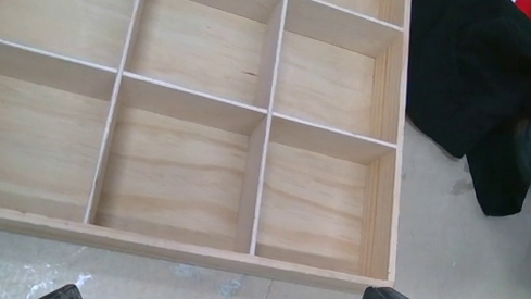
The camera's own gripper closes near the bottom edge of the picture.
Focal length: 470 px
Operator question: is the cloth seen at (487,72) to the gripper's left in this view? Answer yes or no.
No
The cloth seen at (487,72) — depth, in mm? Digits only.
432
